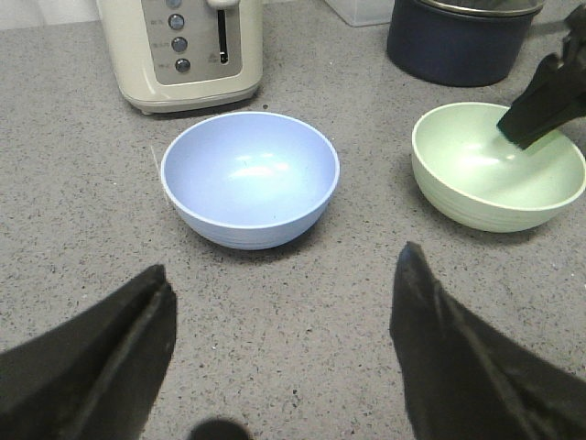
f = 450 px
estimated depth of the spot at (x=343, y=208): 386 mm
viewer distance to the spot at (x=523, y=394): 68 mm
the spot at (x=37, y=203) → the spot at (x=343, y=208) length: 255 mm
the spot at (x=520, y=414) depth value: 67 mm
